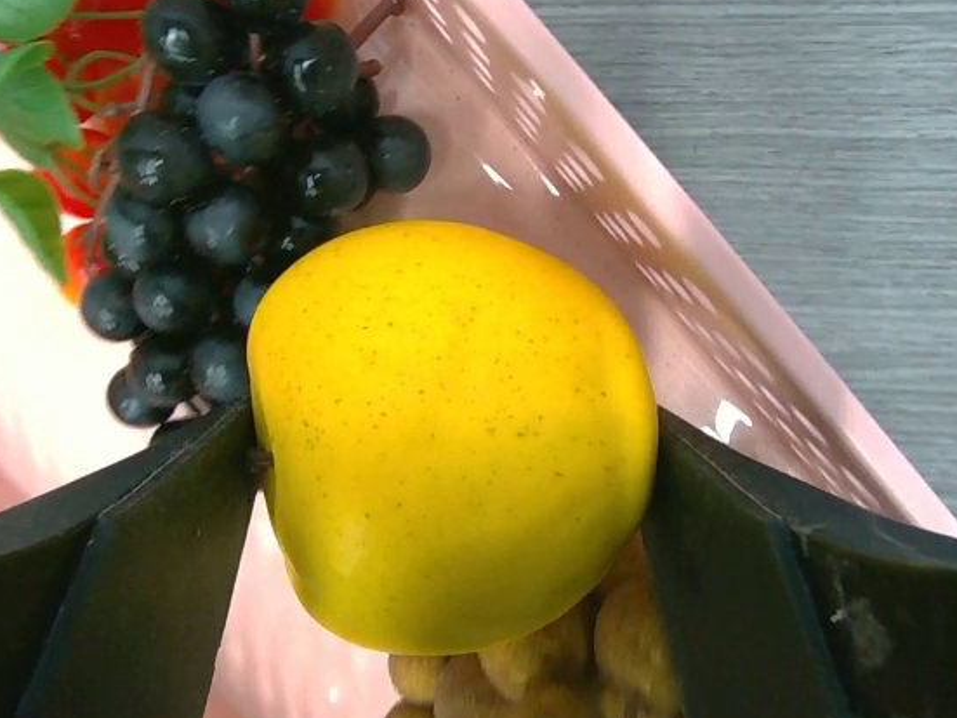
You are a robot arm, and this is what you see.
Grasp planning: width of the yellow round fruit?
6.6 centimetres
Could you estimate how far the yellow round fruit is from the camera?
10.6 centimetres
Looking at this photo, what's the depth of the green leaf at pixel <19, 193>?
14.8 centimetres
